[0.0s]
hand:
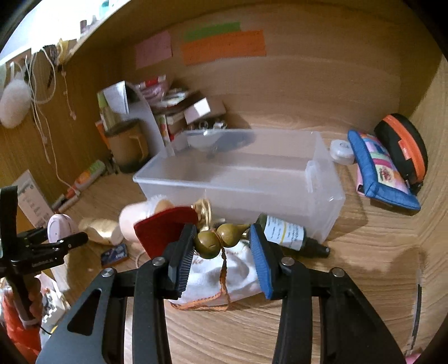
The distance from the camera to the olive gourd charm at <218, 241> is 11.3 centimeters.
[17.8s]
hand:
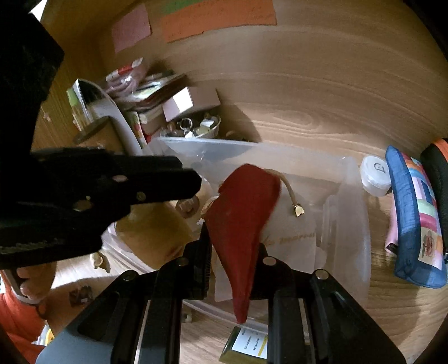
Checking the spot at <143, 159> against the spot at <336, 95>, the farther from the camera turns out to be the spot at <336, 95>.
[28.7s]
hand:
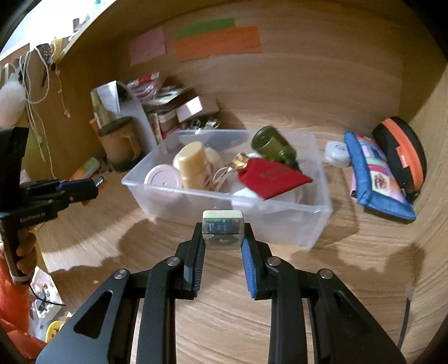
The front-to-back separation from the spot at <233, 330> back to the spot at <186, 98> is 25.7 centimeters.
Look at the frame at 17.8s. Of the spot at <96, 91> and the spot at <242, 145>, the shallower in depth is the spot at <242, 145>.
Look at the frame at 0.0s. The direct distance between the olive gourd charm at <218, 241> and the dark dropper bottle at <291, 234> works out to 8.2 centimeters.
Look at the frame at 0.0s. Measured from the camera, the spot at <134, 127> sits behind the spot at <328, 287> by 27.8 centimeters.
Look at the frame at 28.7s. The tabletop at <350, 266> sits 14.9 centimeters from the camera.
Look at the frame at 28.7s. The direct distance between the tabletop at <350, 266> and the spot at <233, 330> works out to 15.3 centimeters.
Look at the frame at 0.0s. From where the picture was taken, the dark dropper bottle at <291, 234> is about 15.4 centimeters away.
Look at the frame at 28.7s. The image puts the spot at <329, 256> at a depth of 16.7 centimeters.
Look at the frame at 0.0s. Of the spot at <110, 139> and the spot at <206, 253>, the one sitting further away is the spot at <110, 139>.
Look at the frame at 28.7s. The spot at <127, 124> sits 32.8 centimeters from the camera.
